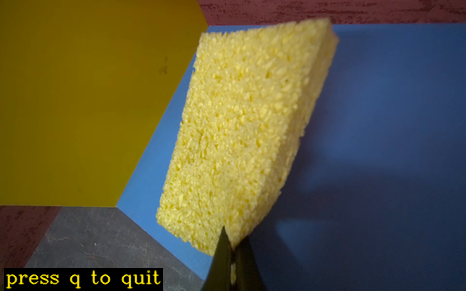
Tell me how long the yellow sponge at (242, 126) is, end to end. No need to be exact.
Approximately 12 cm.

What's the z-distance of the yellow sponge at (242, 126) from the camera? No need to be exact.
Maybe 8 cm.

